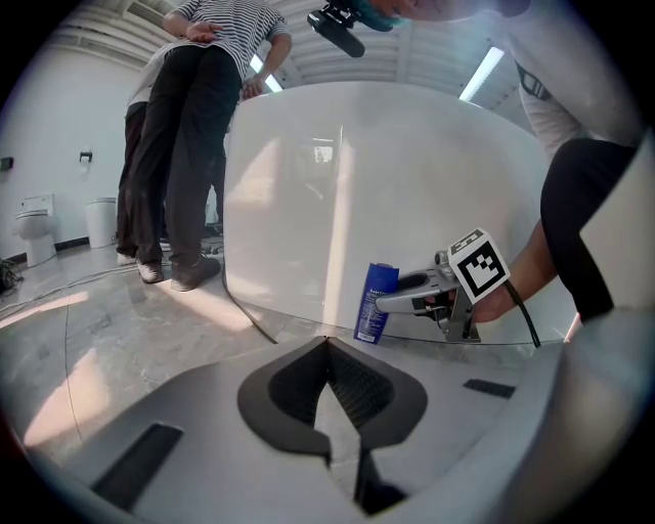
Query: Of the bottle and the surface at (305, 278), which is a longer way from the camera? Not visible? Then just say 'None'.
Result: The surface at (305, 278), I'd say.
Query: Let me know whether the surface at (443, 155) is farther from the camera than 22 inches.
Result: No
Query: Guess how far the surface at (229, 350) is from the lens. I need it in inches.
Result: About 9.2 inches.
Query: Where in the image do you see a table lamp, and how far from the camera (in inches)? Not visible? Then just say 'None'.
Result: None
Query: How much distance separates the camera from the tub at (409, 184)? I need it in inches. Not visible? Then just say 'None'.
Result: 10.0 inches.
